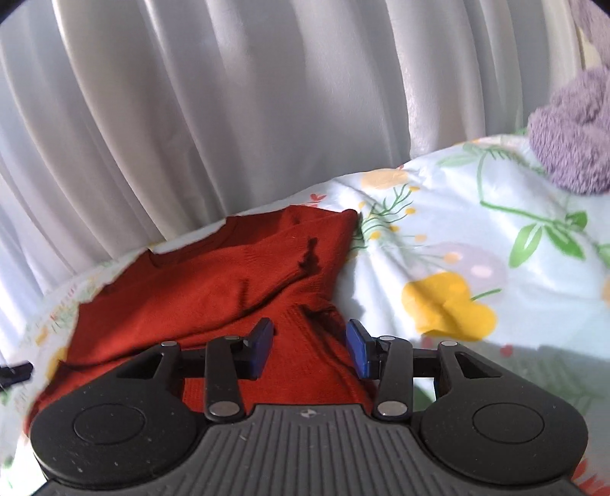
farther from camera (the spot at (281, 284) vs the spot at (432, 38)) - the spot at (432, 38)
farther from camera (the spot at (351, 253) vs the spot at (273, 134)) - the spot at (273, 134)
farther from camera (the spot at (288, 483) vs the spot at (246, 67)) - the spot at (246, 67)
